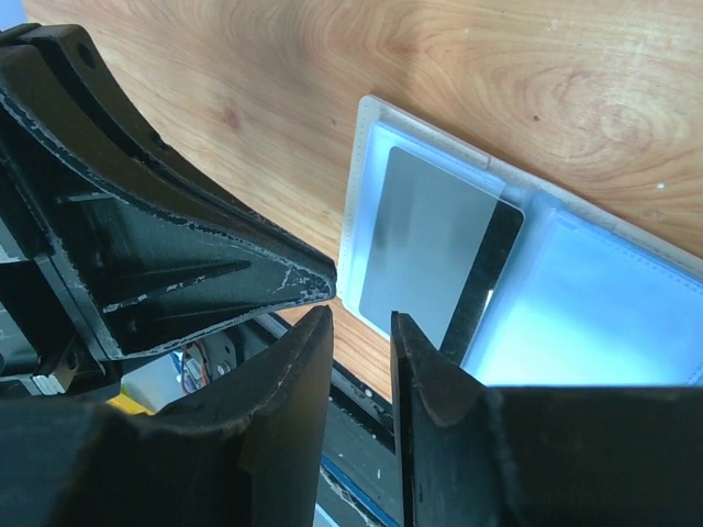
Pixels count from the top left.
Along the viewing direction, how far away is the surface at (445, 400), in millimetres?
Roughly 77 mm.
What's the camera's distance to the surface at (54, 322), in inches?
6.1 in.
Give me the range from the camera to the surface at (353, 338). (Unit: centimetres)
Maybe 25.1 cm.
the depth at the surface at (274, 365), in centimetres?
About 9.8 cm.
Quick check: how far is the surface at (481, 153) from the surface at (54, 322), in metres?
Best guess: 0.148 m.
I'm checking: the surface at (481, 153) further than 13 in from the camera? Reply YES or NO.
NO
